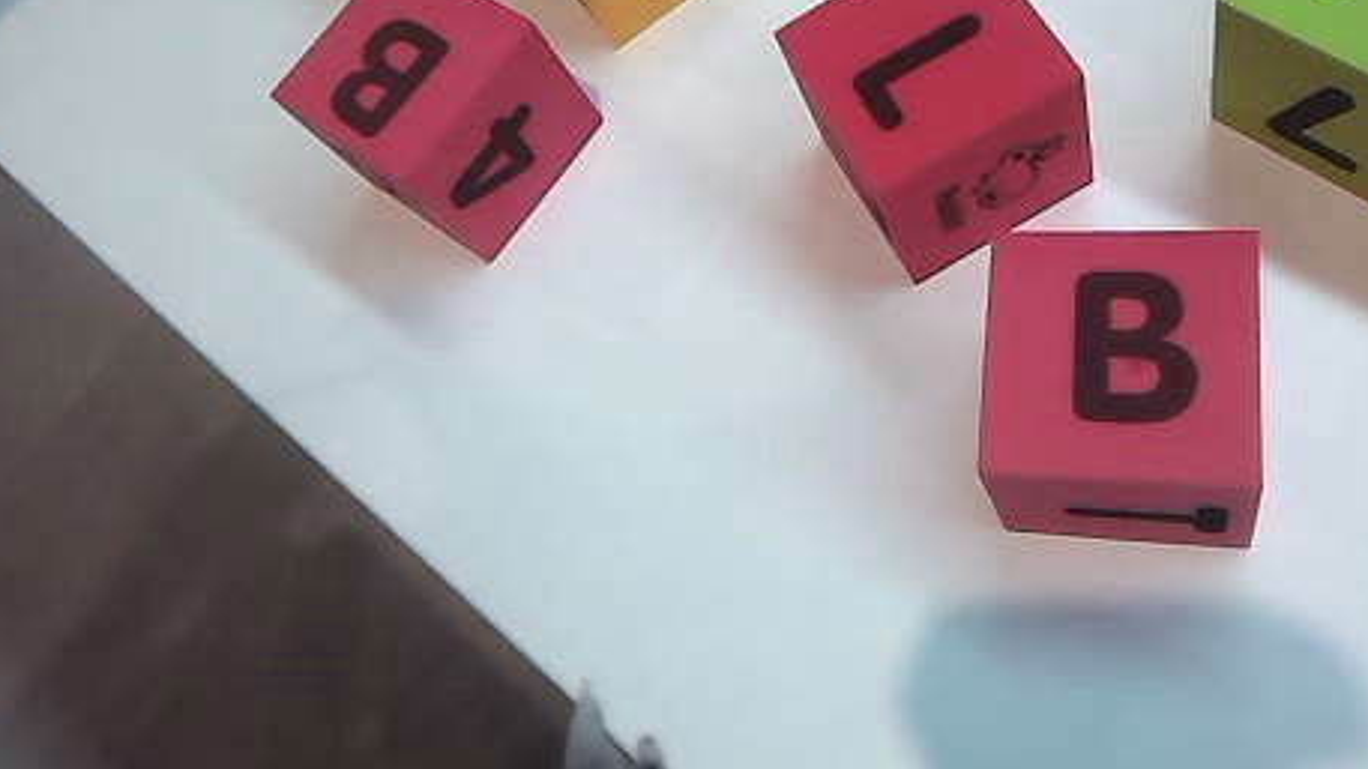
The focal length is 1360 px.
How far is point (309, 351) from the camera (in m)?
0.372
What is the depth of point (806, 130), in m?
0.357
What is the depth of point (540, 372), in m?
0.350
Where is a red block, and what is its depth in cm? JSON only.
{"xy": [1124, 336], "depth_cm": 26.0}
